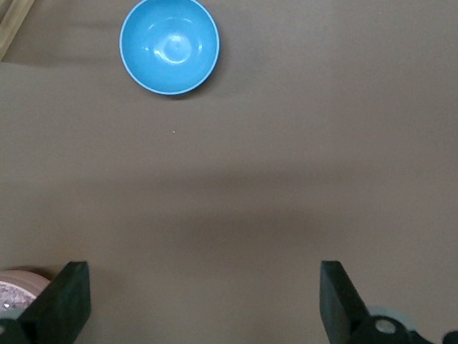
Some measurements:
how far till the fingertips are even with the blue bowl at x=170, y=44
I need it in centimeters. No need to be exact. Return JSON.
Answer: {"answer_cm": 41}
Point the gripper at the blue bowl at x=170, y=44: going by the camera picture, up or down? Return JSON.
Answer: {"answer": "up"}
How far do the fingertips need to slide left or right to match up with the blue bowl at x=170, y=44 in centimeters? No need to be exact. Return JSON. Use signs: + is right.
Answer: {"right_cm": -8}
